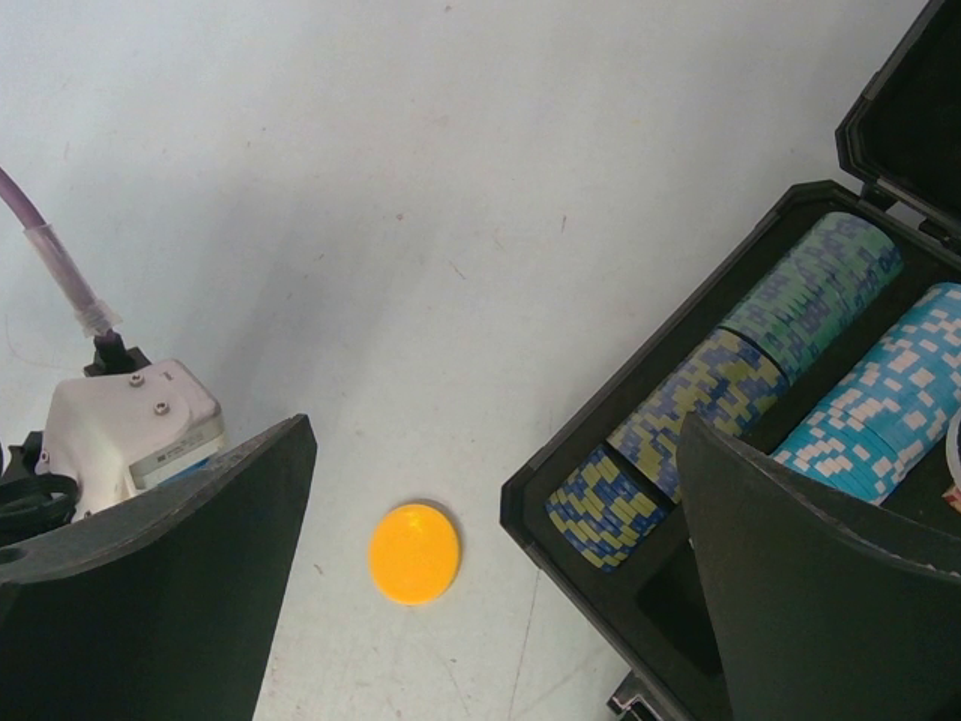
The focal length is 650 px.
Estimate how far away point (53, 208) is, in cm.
49.8
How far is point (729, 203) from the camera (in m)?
0.345
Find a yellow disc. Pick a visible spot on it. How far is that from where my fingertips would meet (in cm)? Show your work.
Where the fingertips would meet: pixel (492, 434), depth ≈ 14.9 cm
Yellow disc: pixel (416, 536), depth ≈ 33.6 cm
Forward = object depth - fingertip depth = 33.6 - 14.9 = 18.7 cm
Right of the fingertips ≈ -4.1 cm
Down from the fingertips ≈ 7.4 cm
Distance = √(forward² + right² + down²) = √(18.7² + (-4.1)² + 7.4²) = 20.5 cm
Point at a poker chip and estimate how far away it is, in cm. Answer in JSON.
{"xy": [876, 424], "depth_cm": 23.2}
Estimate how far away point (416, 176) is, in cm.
40.8
